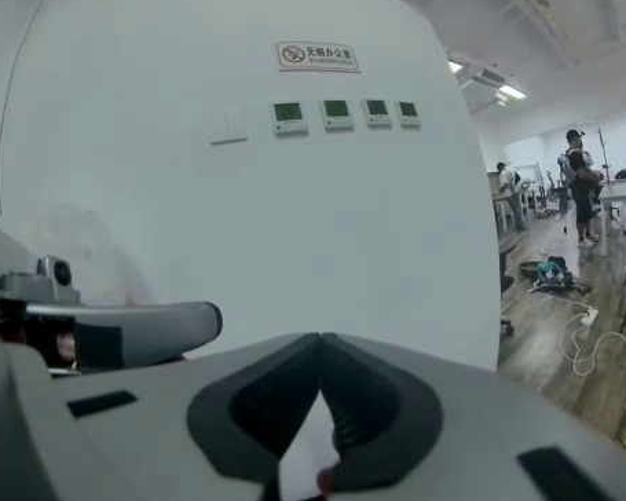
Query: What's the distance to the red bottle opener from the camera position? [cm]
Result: Not in this picture
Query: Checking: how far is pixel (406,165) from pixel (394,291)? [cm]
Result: 37.6 cm
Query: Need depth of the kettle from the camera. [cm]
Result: Not in frame
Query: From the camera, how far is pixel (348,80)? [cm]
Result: 48.9 cm
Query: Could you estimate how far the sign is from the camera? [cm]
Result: 45.6 cm
